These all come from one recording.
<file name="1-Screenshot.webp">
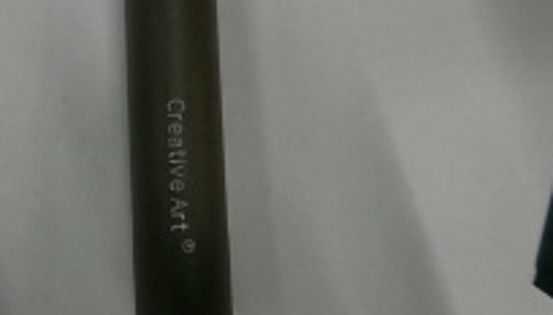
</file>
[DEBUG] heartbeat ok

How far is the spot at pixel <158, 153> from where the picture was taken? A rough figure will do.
107 mm.

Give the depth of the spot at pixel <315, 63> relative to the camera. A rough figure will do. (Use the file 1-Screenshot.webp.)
133 mm.

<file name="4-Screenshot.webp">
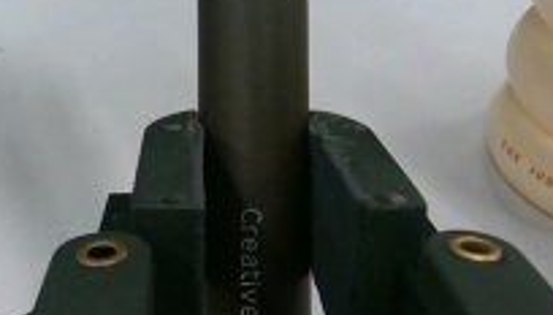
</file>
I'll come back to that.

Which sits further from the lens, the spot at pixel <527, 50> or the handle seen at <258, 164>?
The spot at pixel <527, 50>.

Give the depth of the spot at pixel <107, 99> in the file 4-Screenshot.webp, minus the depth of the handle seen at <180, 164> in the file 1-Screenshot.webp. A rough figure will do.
196 mm.

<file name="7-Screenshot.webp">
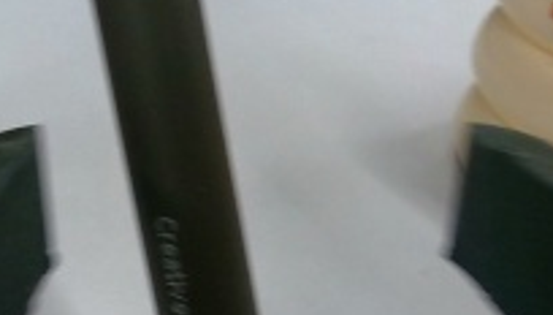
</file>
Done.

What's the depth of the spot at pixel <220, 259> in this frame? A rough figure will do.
101 mm.

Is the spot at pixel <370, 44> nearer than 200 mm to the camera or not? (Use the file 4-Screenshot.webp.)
Nope.

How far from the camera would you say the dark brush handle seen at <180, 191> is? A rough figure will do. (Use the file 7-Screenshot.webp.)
99 mm.

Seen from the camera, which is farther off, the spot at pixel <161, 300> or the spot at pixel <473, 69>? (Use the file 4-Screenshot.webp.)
The spot at pixel <473, 69>.

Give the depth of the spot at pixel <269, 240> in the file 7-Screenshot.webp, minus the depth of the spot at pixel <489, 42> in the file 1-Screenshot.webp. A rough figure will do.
79 mm.

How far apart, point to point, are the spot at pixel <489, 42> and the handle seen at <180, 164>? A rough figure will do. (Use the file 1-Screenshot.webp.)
78 mm.

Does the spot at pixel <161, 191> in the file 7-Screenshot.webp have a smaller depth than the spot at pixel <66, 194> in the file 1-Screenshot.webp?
Yep.

